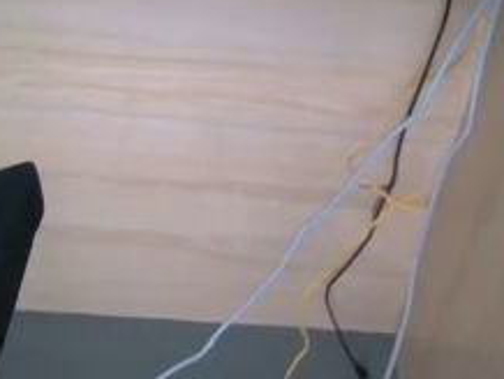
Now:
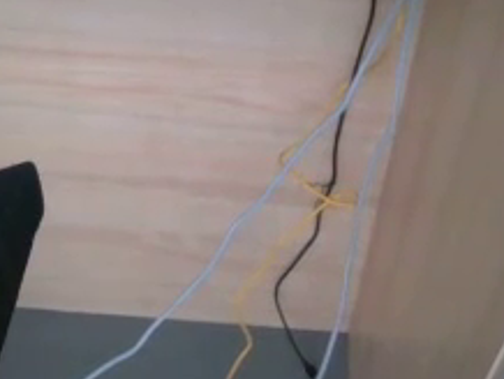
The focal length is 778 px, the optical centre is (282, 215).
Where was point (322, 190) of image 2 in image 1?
[387, 193]
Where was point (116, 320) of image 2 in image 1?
[176, 324]
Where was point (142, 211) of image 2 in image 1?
[198, 215]
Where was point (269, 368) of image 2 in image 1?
[323, 371]
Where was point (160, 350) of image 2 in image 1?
[222, 354]
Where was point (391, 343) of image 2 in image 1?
[464, 344]
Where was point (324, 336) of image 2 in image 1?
[383, 338]
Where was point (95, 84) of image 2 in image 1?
[161, 89]
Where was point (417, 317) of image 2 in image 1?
[502, 319]
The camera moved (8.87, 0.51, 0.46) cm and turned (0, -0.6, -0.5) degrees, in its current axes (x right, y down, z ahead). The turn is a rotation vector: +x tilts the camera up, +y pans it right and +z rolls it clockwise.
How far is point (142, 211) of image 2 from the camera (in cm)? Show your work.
In image 1: (198, 215)
Lens distortion: small
Corrected for the turn = (198, 215) rotated by (0, 0.6, 0.5) degrees = (206, 214)
Parallax in x = 206 - 142 = 64 px
Pixels from centre = 206 - 282 = -76 px
Depth = (focal length * move right - pixels from centre * move ahead) / parallax = (778 * 8.87 - (-76) * 0.46) / 64 = (6900.86 - (-34.96)) / 64 = 6935.82 / 64 = 108.4 cm
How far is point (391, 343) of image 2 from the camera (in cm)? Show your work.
In image 1: (464, 344)
Lens distortion: small
Corrected for the turn = (464, 344) rotated by (0, 0.6, 0.5) degrees = (471, 346)
Parallax in x = 471 - 391 = 80 px
Pixels from centre = 471 - 282 = 189 px
Depth = (focal length * move right - pixels from centre * move ahead) / parallax = (778 * 8.87 - 189 * 0.46) / 80 = (6900.86 - 86.94) / 80 = 6813.92 / 80 = 85.2 cm
